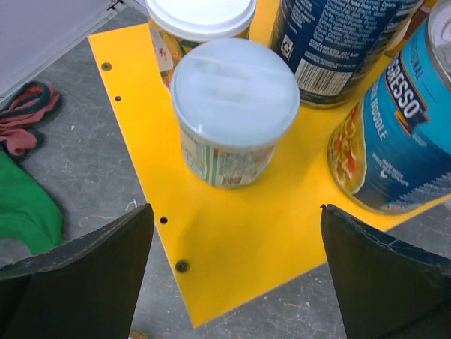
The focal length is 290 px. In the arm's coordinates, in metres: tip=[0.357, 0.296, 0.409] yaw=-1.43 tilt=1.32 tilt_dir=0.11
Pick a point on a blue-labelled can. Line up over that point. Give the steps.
Blue-labelled can: pixel (330, 41)
Where the gripper would land: (227, 235)
Offset right in the picture ≈ 0.055 m
Offset up in the picture ≈ 0.104 m
Picture right, in the arm's axes = (cos(yaw), sin(yaw)) = (cos(-1.43), sin(-1.43)) = (0.140, -0.990)
Picture up, in the arm's axes = (-sin(yaw), cos(yaw)) = (0.990, 0.140)
Move = offset right * picture right + offset up * picture up = 0.055 * (0.140, -0.990) + 0.104 * (0.990, 0.140) = (0.111, -0.040) m
New position = tip + move = (0.357, 0.296) + (0.111, -0.040) = (0.468, 0.256) m
Distance to move = sqrt(0.111^2 + (-0.040)^2) = 0.118 m
Lined up before the move (within 0.02 m)? 0.118 >= 0.02, so no
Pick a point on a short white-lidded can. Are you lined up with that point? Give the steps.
Short white-lidded can: pixel (235, 93)
Where the gripper would land: (227, 235)
Offset right in the picture ≈ -0.003 m
Offset up in the picture ≈ 0.056 m
Picture right, in the arm's axes = (cos(yaw), sin(yaw)) = (cos(-1.43), sin(-1.43)) = (0.140, -0.990)
Picture up, in the arm's axes = (-sin(yaw), cos(yaw)) = (0.990, 0.140)
Move = offset right * picture right + offset up * picture up = -0.003 * (0.140, -0.990) + 0.056 * (0.990, 0.140) = (0.055, 0.011) m
New position = tip + move = (0.357, 0.296) + (0.055, 0.011) = (0.412, 0.307) m
Distance to move = sqrt(0.055^2 + 0.011^2) = 0.056 m
Lined up (within 0.02 m)? 0.056 >= 0.02, so no
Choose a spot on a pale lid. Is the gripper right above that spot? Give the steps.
Pale lid: pixel (197, 20)
Where the gripper would land: (227, 235)
Offset right in the picture ≈ -0.025 m
Offset up in the picture ≈ 0.101 m
Picture right, in the arm's axes = (cos(yaw), sin(yaw)) = (cos(-1.43), sin(-1.43)) = (0.140, -0.990)
Picture up, in the arm's axes = (-sin(yaw), cos(yaw)) = (0.990, 0.140)
Move = offset right * picture right + offset up * picture up = -0.025 * (0.140, -0.990) + 0.101 * (0.990, 0.140) = (0.096, 0.039) m
New position = tip + move = (0.357, 0.296) + (0.096, 0.039) = (0.453, 0.335) m
Distance to move = sqrt(0.096^2 + 0.039^2) = 0.104 m
Lined up (within 0.02 m)? 0.104 >= 0.02, so no
